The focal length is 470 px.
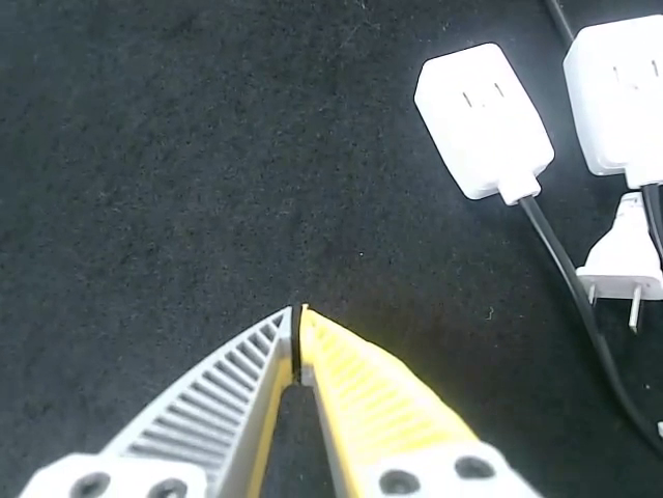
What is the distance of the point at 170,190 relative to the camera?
0.564ft

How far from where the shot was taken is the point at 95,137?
17.8 cm

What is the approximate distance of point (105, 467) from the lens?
0.074 meters

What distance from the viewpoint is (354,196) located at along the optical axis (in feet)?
0.559

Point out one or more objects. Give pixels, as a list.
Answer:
- black cable [558, 259]

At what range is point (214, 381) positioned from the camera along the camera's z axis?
101mm

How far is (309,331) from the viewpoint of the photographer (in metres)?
0.124

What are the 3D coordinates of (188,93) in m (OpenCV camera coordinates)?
(-0.051, -0.058, 0.183)

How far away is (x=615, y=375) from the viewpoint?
0.152 metres

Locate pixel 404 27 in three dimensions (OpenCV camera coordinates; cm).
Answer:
(3.4, -8.6, 19.0)

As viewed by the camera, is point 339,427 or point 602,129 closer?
point 339,427

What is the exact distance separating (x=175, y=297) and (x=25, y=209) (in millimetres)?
65

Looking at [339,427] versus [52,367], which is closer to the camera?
[339,427]

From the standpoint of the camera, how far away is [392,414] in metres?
0.092

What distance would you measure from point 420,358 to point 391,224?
47mm

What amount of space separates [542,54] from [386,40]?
6.1cm

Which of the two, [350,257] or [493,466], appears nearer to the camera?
[493,466]

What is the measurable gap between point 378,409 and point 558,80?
0.153m
